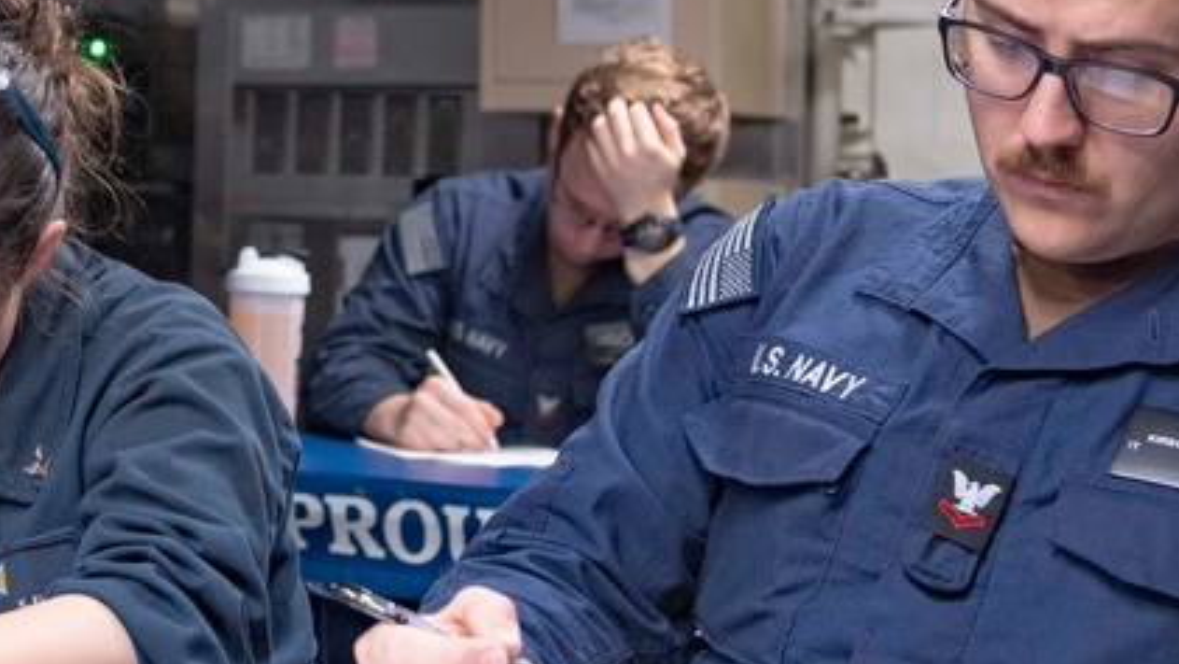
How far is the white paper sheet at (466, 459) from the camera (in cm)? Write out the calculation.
Endpoints: (359, 448), (555, 458)
True size ~ 32.6 cm
Apparent size = sqrt((555 - 359)**2 + (458 - 448)**2) = 196 px
Focal length ~ 2720 px
Distance from the camera = focal length * true size / apparent size = 2720 * 32.6 / 196 = 452.4 cm
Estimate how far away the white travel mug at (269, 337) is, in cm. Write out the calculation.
Endpoints: (302, 262), (286, 408)
True size ~ 23.3 cm
Apparent size = sqrt((302 - 286)**2 + (408 - 262)**2) = 147 px
Distance from the camera = focal length * true size / apparent size = 2720 * 23.3 / 147 = 431.1 cm
